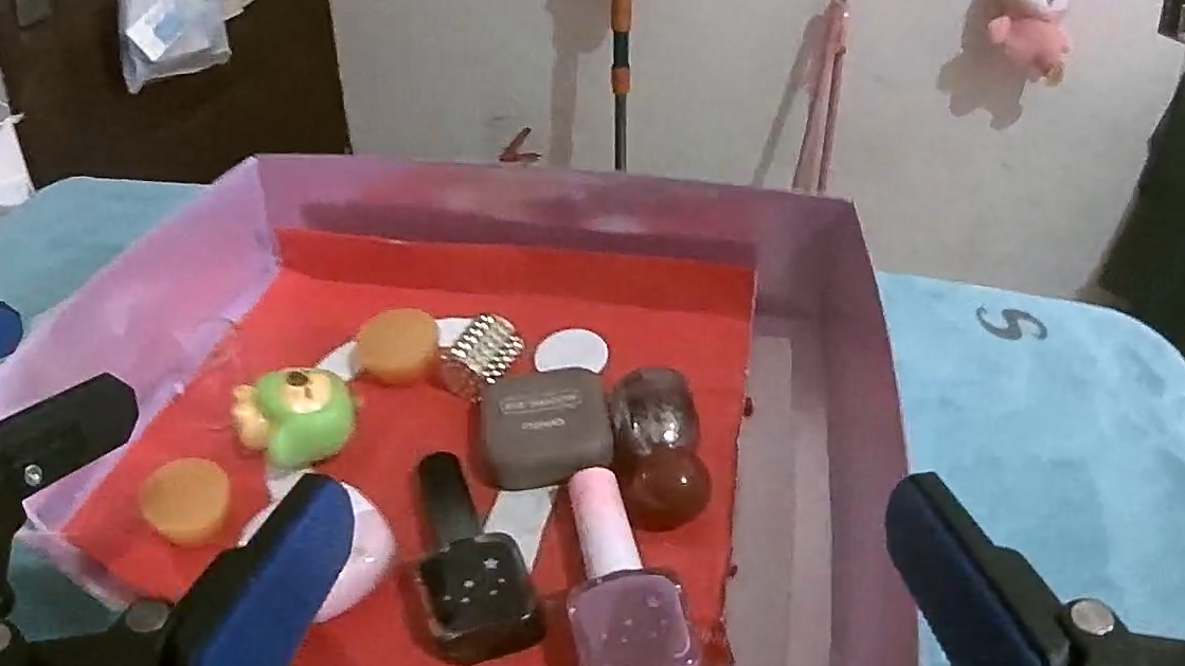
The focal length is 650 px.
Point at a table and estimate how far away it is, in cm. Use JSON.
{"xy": [1092, 459], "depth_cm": 22.5}
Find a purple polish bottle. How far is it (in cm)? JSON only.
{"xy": [631, 623], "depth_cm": 16.4}
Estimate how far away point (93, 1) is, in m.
0.65
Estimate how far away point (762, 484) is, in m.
0.23
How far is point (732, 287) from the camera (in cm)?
28.8
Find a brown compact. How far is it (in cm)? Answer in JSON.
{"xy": [546, 421], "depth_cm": 23.0}
